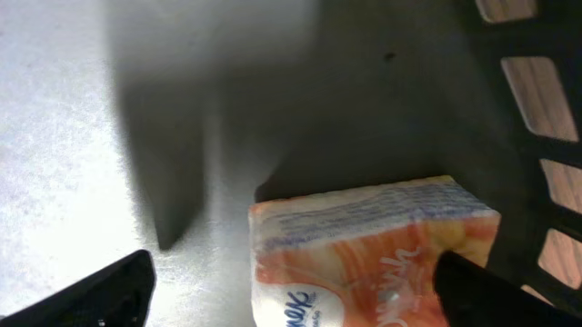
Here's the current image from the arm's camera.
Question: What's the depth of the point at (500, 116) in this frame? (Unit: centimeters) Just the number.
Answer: 9.0

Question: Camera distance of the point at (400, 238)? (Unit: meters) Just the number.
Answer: 0.083

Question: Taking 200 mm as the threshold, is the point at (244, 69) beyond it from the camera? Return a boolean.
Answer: false

